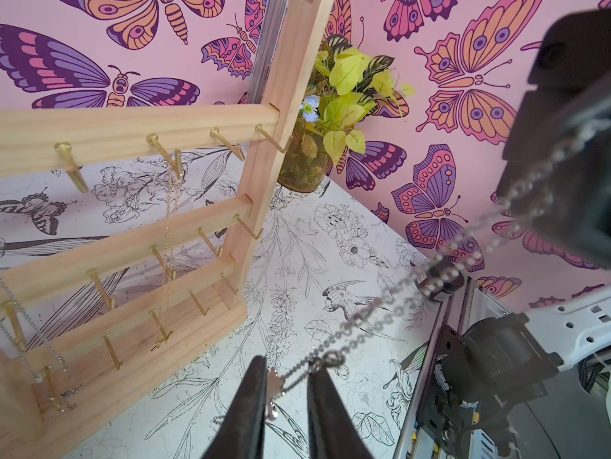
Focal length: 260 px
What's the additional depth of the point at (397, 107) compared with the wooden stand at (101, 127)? The distance from the camera to the point at (397, 107) exceeds that to the wooden stand at (101, 127) by 483 millimeters.
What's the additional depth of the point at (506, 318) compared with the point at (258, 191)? The distance from the camera to the point at (506, 318) exceeds that to the point at (258, 191) by 105 millimeters.
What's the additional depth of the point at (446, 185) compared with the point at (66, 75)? The distance from the camera to the point at (446, 185) exceeds that to the point at (66, 75) by 178 millimeters.
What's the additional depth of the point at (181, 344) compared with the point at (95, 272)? The distance from the camera to the point at (181, 344) exceeds that to the point at (95, 272) by 137 millimeters.
